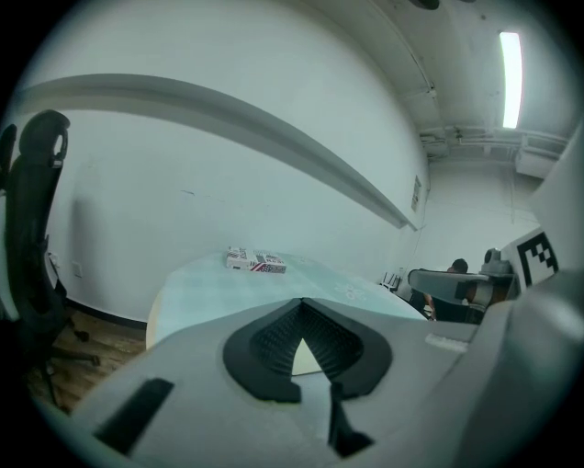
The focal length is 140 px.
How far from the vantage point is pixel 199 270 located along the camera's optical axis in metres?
0.415

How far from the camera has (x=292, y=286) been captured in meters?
0.519

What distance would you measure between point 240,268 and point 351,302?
0.462 metres

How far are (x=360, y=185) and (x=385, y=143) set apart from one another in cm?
53.4

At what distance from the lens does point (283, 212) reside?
0.925 meters

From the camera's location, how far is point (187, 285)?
32.1 cm

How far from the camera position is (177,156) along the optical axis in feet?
1.834

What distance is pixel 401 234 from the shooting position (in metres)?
1.988

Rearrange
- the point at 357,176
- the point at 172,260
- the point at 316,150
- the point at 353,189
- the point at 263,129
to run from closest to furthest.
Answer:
the point at 172,260, the point at 263,129, the point at 316,150, the point at 357,176, the point at 353,189

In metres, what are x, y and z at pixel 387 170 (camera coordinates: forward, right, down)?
(1.183, 0.977, -0.655)

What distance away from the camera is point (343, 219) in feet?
4.025

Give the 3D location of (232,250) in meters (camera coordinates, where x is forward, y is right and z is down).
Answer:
(0.612, -0.274, 0.077)

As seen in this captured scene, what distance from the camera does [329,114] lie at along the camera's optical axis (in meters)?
0.739

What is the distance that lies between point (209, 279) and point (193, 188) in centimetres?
53.3

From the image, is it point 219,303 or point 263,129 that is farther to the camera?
point 263,129

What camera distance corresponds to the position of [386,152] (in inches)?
44.11

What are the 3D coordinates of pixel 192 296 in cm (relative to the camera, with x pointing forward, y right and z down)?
(29.1, -25.2, 15.8)

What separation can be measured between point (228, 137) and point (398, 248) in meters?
2.694

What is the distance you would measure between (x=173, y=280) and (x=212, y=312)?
0.531 ft

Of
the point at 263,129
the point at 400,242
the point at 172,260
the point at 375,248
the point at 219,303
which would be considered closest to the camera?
the point at 219,303

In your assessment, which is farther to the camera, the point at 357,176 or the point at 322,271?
the point at 357,176

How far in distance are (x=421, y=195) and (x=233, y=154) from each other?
2.959 metres

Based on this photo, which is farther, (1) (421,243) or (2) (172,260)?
(1) (421,243)
